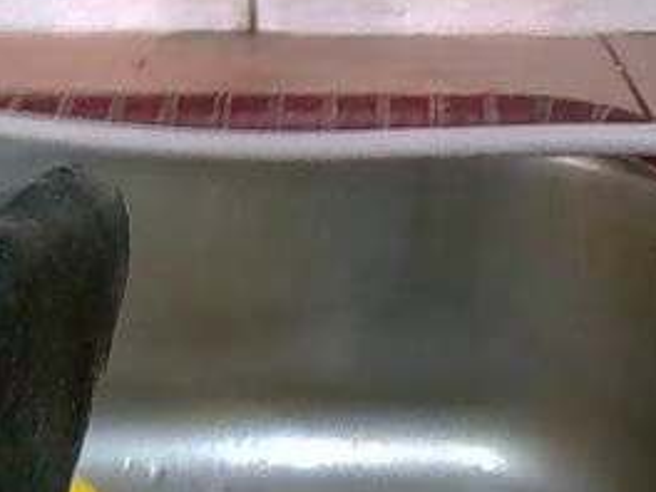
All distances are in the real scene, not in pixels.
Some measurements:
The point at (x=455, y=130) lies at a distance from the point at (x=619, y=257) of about 73 mm.
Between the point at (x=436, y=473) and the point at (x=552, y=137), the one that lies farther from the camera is the point at (x=436, y=473).
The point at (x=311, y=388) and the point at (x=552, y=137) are 142 mm apart.
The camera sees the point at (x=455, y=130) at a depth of 344 mm.
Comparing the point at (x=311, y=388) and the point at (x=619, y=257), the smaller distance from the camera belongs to the point at (x=619, y=257).
